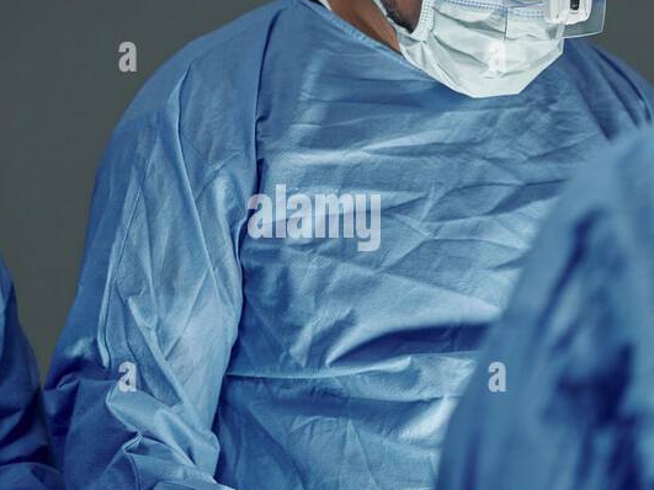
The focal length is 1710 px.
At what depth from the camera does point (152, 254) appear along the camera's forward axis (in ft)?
6.31

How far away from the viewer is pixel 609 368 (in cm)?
133

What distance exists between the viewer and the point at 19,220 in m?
2.01

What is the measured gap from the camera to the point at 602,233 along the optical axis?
134 cm

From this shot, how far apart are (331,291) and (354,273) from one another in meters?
0.03

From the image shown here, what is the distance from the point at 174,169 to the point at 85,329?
0.21m

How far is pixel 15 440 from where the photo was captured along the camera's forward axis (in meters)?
1.99

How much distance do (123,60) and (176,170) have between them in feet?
0.56

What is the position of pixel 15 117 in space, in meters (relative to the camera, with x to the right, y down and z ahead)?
(-0.37, -0.15, 2.02)

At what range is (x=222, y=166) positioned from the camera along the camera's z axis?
76.6 inches

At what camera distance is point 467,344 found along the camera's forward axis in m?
1.90

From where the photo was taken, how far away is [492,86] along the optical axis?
1.97 metres

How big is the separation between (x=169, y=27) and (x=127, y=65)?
0.07m

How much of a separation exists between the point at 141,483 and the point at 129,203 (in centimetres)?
32

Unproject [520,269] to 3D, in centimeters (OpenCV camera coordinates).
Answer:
(22, 3, 192)

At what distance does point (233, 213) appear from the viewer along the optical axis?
6.38 ft

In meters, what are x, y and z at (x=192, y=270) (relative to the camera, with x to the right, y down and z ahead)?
(-0.15, 0.03, 1.92)

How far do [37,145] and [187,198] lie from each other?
0.69 feet
